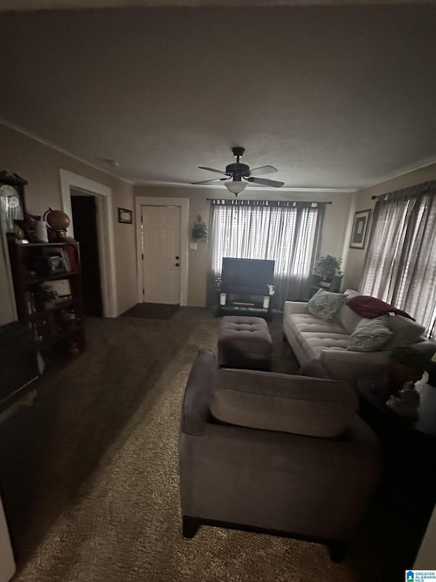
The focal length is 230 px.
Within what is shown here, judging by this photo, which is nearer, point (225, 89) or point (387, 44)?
point (387, 44)

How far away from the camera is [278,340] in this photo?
3.46 metres

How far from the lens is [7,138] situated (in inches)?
80.0

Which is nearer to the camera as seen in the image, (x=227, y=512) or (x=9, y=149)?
(x=227, y=512)

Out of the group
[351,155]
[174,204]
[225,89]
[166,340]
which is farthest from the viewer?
[174,204]

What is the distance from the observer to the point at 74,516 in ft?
4.09

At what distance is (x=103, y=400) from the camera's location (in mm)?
2084

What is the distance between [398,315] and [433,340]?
341mm

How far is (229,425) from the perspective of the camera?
105 cm

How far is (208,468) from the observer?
105cm

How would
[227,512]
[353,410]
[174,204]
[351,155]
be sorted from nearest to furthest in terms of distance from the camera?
1. [353,410]
2. [227,512]
3. [351,155]
4. [174,204]

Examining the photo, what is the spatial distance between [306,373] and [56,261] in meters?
2.58

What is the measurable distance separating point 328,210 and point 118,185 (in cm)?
373

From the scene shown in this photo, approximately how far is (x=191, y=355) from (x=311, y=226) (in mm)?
3197

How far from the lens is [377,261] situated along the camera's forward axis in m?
3.20

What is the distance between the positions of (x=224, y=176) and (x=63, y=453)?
143 inches

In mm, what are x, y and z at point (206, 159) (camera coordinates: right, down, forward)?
(-142, -1569, 2754)

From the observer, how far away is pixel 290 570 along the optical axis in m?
1.09

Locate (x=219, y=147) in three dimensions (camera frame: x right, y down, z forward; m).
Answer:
(0.01, -1.46, 2.35)

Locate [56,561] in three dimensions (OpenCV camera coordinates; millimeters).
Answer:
(-754, 1266, 1080)

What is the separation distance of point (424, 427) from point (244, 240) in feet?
12.1

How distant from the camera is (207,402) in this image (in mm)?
1141
